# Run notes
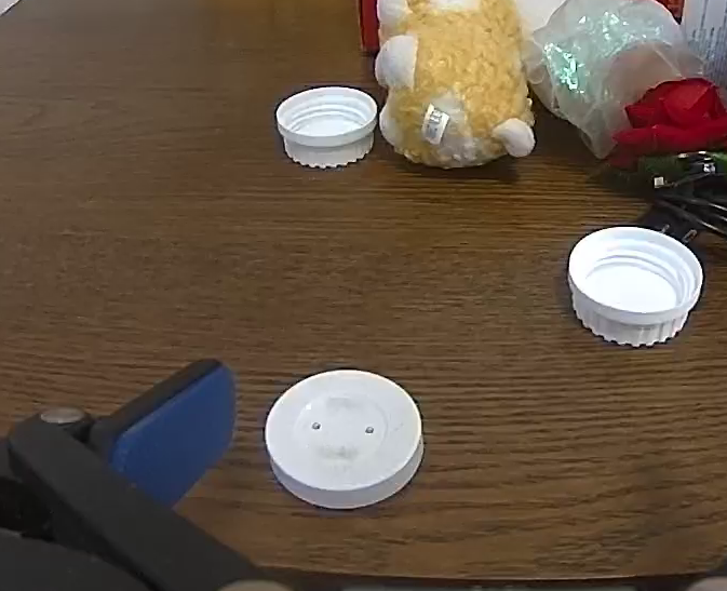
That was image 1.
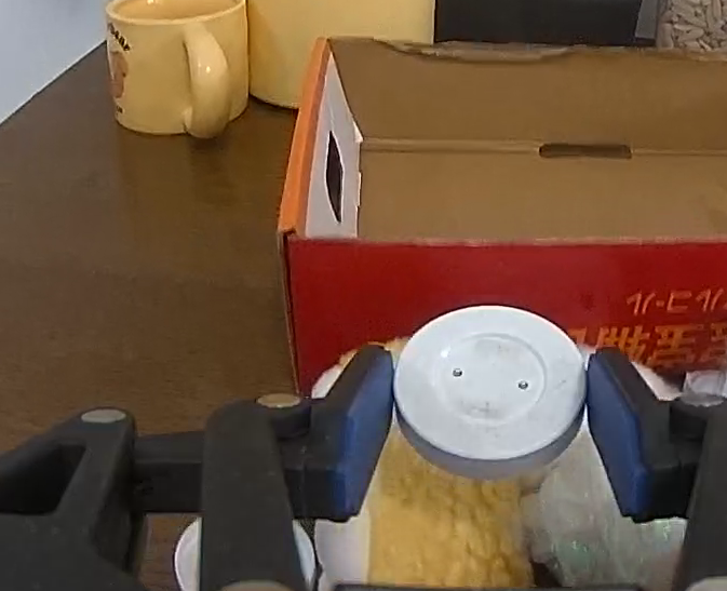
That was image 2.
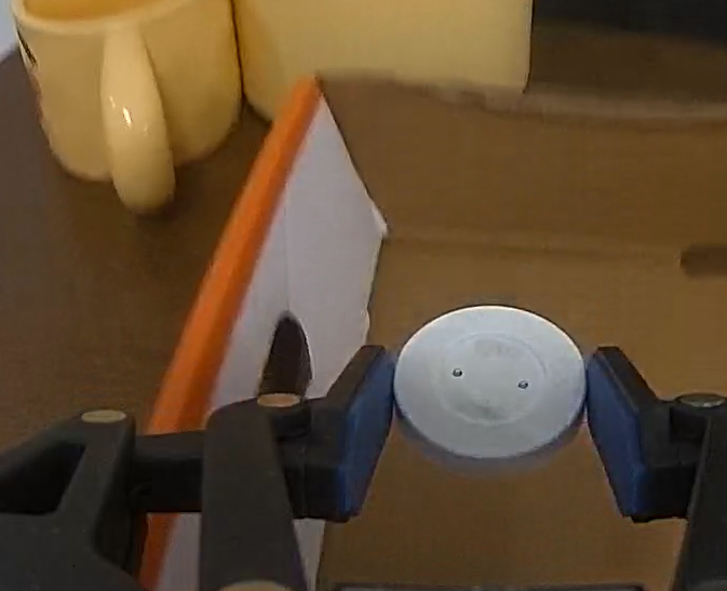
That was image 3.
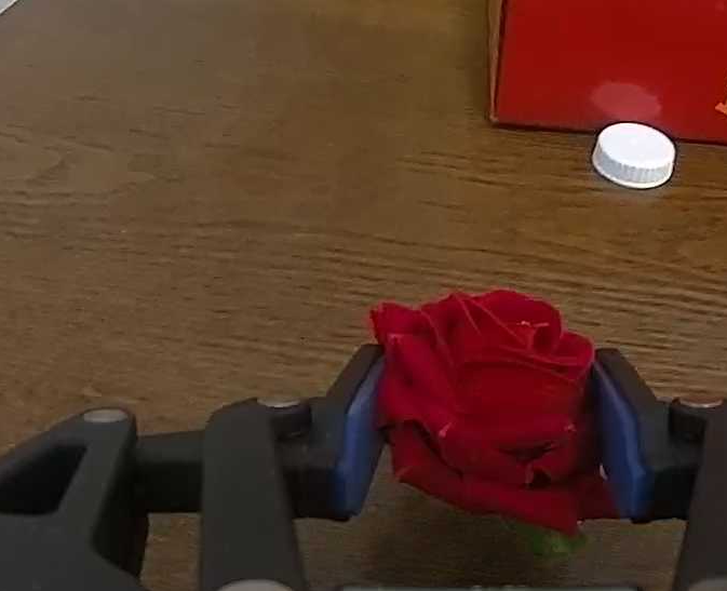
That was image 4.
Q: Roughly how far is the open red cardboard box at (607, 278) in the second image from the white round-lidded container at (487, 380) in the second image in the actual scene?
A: 13.2 cm
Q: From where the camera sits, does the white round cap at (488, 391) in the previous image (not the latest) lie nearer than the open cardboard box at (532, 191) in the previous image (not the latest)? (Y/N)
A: Y
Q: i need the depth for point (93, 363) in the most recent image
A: 22.2 cm
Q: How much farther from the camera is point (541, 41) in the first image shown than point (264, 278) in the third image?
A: 7.3 cm
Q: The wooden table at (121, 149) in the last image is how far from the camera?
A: 29.3 cm
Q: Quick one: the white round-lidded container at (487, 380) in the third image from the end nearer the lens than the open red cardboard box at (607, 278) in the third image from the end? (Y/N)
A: Y
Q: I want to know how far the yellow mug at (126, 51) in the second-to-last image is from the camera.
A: 27.5 cm
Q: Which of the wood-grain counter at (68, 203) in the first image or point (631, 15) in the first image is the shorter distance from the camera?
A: point (631, 15) in the first image
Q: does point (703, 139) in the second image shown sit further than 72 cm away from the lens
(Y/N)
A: N
